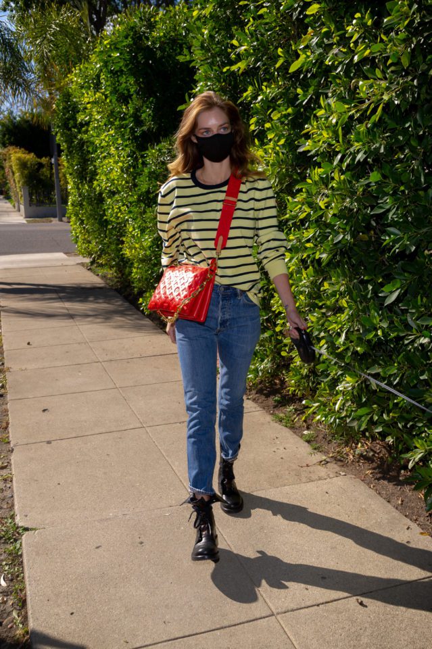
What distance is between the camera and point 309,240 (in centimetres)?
408

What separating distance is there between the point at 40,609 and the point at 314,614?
114cm

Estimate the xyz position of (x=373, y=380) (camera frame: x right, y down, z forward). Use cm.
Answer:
(81, 29, 331)

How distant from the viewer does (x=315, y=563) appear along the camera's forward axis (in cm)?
300

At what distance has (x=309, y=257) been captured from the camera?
3830mm

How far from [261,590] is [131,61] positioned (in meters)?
6.01

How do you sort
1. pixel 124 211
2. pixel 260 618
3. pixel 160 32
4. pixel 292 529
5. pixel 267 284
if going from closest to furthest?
pixel 260 618
pixel 292 529
pixel 267 284
pixel 160 32
pixel 124 211

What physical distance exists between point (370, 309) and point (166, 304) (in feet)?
3.63

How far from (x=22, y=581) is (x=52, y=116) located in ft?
41.2

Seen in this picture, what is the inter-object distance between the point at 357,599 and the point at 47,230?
23462mm

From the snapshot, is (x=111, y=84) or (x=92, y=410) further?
(x=111, y=84)

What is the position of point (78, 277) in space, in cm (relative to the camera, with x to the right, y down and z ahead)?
(-251, -86, 1174)

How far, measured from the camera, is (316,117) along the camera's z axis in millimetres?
4004

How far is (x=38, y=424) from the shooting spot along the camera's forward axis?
15.4 ft

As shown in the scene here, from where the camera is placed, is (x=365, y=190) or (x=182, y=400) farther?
(x=182, y=400)

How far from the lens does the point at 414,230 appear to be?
302 centimetres

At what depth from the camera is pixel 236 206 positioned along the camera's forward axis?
10.1 feet

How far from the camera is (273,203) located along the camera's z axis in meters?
3.18

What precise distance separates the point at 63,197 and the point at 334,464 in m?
34.7

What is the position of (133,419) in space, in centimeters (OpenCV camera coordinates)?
(-61, 70, 477)

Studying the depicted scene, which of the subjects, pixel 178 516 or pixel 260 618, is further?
pixel 178 516

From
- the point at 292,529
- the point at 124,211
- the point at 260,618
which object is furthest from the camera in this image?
the point at 124,211

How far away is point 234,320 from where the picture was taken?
3.15 m
